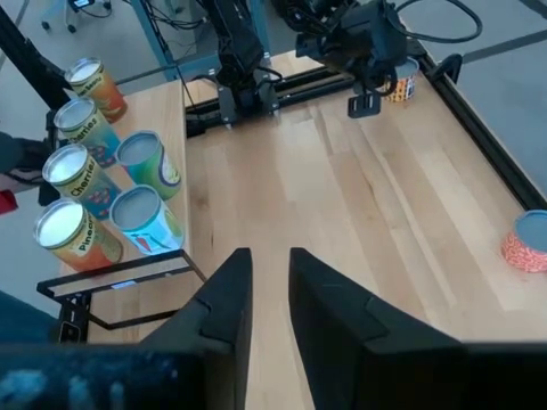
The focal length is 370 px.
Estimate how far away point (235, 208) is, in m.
0.69
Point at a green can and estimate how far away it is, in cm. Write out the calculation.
Position in the image: (143, 157)
Endpoints: (130, 135), (166, 198)
Size in pixels = √((166 − 130)² + (198 − 135)²) = 73 px
Actual size ≈ 10.0 cm
Distance = focal length × actual size / size in pixels = 370 × 10.0 / 73 = 50.7 cm
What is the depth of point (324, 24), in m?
0.52
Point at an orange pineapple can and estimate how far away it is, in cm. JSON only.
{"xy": [91, 83], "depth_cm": 62.1}
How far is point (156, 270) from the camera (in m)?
0.47
